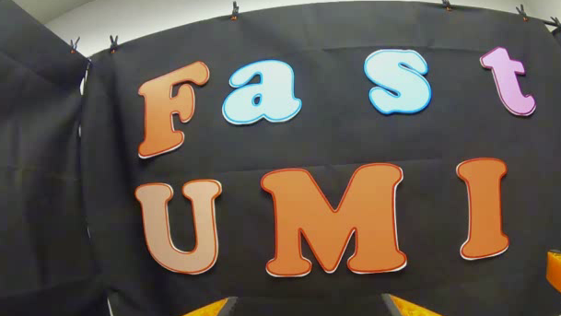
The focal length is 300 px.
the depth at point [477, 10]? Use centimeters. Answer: 74.5 cm
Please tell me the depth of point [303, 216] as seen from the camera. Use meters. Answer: 0.719 m
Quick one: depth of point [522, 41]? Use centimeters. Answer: 66.2 cm
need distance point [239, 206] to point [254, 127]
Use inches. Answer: 10.0 in
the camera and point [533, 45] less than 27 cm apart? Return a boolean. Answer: false
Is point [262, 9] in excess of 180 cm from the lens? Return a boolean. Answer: false
